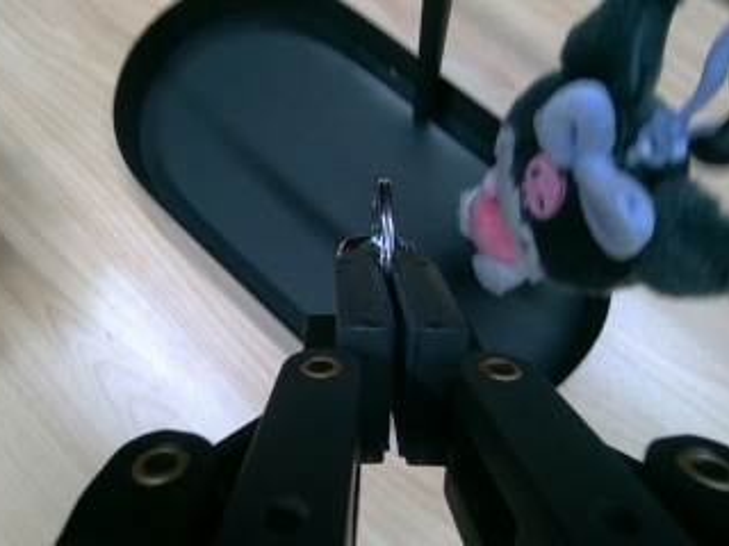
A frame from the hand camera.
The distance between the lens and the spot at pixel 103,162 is 30cm.
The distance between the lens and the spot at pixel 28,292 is 28cm.
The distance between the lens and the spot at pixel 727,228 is 13cm.
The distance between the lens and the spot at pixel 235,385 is 27cm.
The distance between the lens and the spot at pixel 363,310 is 8cm.
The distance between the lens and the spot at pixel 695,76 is 29cm.
